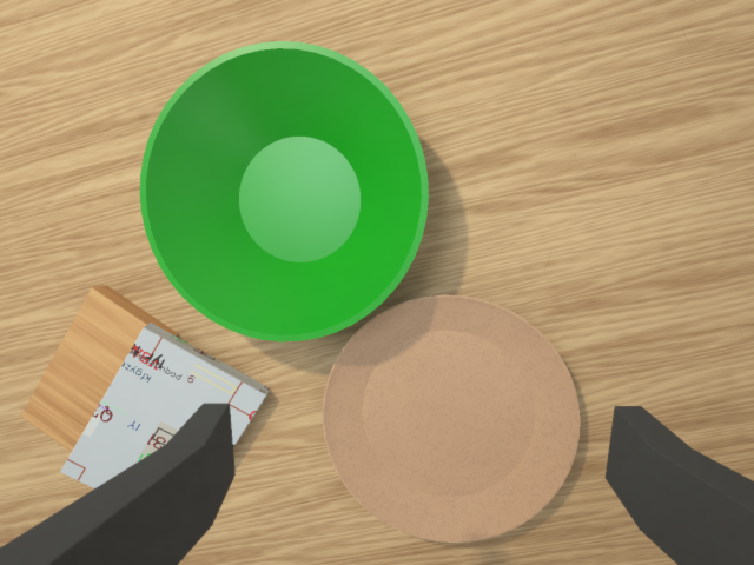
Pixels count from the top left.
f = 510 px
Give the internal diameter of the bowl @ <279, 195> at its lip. 0.136 metres
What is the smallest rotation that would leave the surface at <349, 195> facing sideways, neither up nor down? 90 degrees
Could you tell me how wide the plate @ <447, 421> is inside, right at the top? 0.134 metres
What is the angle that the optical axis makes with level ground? 81 degrees
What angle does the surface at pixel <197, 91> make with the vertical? 41 degrees
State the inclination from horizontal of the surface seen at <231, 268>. 46 degrees
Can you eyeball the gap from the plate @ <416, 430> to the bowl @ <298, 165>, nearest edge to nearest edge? 0.020 metres
